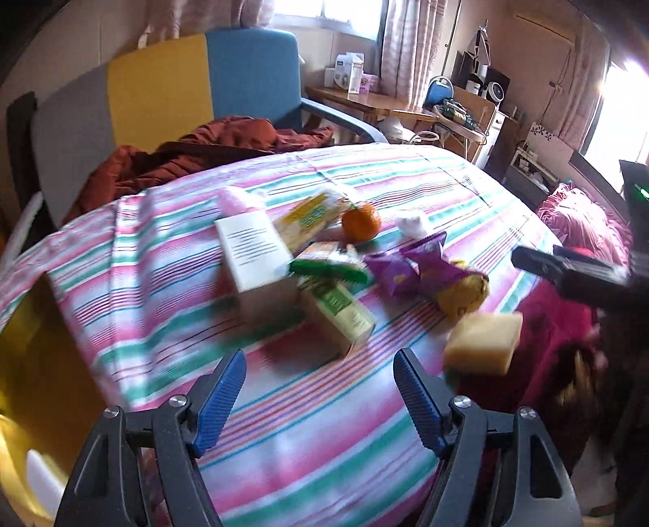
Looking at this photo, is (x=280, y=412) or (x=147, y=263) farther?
(x=147, y=263)

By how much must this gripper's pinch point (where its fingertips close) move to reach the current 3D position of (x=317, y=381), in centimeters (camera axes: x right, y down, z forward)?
(-0.1, 4.6, 6.6)

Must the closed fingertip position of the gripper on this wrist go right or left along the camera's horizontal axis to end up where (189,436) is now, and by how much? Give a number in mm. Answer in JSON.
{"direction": "left", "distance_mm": 43}

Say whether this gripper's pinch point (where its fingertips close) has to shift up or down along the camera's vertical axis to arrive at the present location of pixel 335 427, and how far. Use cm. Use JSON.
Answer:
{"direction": "down", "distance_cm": 7.8}

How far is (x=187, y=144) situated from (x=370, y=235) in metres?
0.458

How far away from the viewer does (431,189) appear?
440 millimetres

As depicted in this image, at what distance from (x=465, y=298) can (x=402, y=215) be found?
0.141 metres

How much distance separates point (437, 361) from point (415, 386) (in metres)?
0.152

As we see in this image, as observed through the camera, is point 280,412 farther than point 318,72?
No

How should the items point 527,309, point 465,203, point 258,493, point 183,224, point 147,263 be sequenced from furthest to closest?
point 465,203 → point 183,224 → point 147,263 → point 527,309 → point 258,493

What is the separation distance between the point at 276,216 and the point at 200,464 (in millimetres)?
302

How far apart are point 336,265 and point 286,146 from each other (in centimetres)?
43.0

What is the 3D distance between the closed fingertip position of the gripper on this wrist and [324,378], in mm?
82

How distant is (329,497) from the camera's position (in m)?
0.138

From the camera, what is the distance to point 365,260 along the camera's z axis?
27.1 cm

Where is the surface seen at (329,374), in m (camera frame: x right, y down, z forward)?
(0.009, 0.076, 0.202)

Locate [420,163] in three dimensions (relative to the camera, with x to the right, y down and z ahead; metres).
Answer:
(0.247, -0.297, 0.525)

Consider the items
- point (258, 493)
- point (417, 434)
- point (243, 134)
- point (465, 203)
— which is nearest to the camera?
point (258, 493)

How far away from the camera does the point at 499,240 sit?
36.8 centimetres

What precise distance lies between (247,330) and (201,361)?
0.168ft

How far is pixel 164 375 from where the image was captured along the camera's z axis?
18.2 centimetres

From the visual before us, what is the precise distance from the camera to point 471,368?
189mm

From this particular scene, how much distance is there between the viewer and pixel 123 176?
1.340ft

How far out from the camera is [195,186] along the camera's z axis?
36.4cm

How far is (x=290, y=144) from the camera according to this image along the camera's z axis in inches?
19.80

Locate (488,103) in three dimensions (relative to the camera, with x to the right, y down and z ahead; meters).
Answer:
(1.360, -1.450, 1.252)
